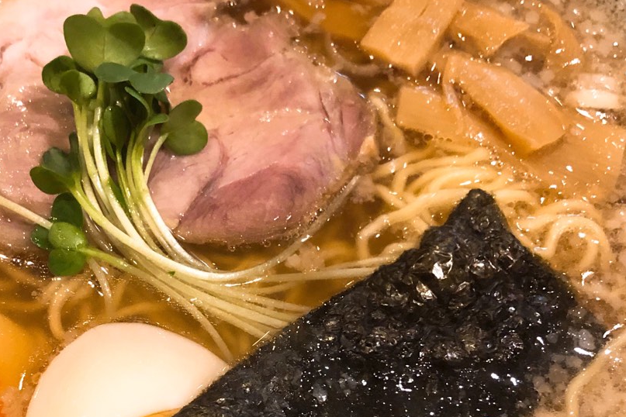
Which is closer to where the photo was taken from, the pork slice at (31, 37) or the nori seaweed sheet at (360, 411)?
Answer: nori seaweed sheet
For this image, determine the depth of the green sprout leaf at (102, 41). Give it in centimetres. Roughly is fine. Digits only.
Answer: 17
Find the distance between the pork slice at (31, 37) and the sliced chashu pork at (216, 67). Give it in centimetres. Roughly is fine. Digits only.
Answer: 4
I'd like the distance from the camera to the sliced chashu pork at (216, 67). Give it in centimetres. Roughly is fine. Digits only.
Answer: 19
